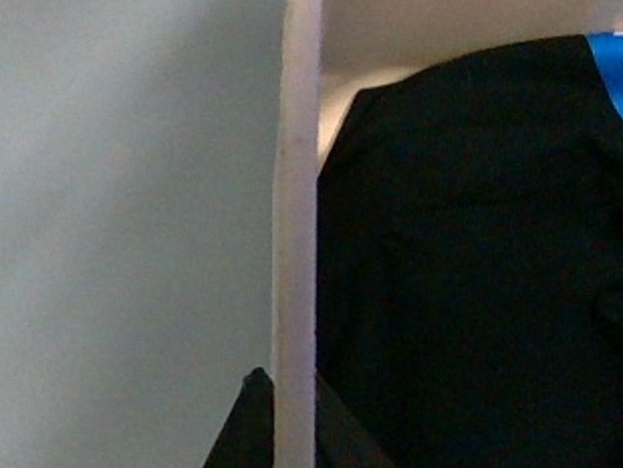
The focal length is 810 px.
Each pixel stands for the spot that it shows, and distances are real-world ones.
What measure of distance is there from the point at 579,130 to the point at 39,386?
20.5 cm

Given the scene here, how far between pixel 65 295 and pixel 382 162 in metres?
0.124

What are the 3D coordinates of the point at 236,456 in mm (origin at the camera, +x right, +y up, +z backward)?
(-8, -22, -80)

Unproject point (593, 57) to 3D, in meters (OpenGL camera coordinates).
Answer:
(0.092, 0.058, -0.282)

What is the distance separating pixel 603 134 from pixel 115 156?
0.170 metres

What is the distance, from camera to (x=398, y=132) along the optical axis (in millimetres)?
269

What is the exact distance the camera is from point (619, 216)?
278 mm

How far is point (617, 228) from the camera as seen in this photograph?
10.92 inches

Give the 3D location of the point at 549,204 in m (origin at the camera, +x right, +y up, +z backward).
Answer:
(0.077, 0.009, -0.277)

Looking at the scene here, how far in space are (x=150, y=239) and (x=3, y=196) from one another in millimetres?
60

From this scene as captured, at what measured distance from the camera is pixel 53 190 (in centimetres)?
29.7

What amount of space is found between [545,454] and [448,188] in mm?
86

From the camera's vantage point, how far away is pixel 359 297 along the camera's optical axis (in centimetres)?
26.0

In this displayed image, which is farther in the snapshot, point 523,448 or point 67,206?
point 67,206

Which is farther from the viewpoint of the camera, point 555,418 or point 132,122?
point 132,122

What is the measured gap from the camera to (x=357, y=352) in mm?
254

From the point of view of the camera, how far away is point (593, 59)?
28.2cm

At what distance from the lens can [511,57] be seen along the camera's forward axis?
28.0 cm

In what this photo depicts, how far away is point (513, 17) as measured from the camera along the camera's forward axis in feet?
0.857

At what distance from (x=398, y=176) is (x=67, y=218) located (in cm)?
12.3
